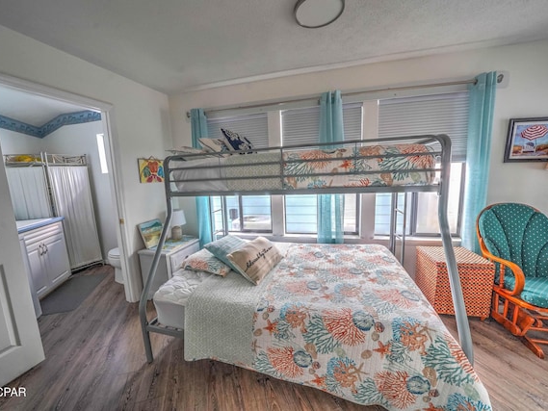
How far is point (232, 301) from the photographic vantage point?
4.76 ft

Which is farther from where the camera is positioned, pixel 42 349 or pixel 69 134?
pixel 69 134

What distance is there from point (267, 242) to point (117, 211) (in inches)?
70.5

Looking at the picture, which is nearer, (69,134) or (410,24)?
(410,24)

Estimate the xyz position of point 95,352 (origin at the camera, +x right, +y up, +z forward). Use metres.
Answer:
(-1.58, -1.30, 1.79)

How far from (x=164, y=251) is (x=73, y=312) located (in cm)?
121

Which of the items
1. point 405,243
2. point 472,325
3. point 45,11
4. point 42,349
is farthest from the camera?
point 405,243

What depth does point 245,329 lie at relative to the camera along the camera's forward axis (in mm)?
1371

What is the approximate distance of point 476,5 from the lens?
1.62 meters

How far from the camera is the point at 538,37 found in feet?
6.88

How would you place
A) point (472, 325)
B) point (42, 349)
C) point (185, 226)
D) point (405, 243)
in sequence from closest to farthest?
point (42, 349) < point (472, 325) < point (405, 243) < point (185, 226)

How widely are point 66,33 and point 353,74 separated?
2.68m

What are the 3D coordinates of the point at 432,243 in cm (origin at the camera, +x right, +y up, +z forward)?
(184, -44, 257)

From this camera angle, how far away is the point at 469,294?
82.8 inches

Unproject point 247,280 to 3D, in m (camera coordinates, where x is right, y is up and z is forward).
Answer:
(-0.22, -0.61, 1.70)

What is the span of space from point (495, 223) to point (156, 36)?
360 cm

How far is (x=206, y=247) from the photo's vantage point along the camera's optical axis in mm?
1992

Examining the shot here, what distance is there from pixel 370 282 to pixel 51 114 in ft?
16.7

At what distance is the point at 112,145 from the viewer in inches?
89.3

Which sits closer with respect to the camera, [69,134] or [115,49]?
[115,49]

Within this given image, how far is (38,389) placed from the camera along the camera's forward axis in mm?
1479

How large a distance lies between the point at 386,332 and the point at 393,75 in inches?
100

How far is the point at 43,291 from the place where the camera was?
8.37 ft
